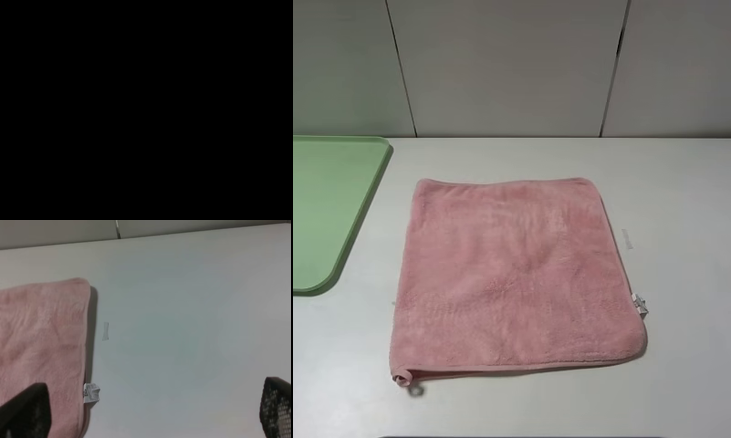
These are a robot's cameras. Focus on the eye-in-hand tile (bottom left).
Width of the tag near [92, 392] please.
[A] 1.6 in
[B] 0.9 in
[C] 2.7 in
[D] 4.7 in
B
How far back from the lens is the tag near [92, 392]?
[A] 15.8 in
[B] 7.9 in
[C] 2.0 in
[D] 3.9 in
A
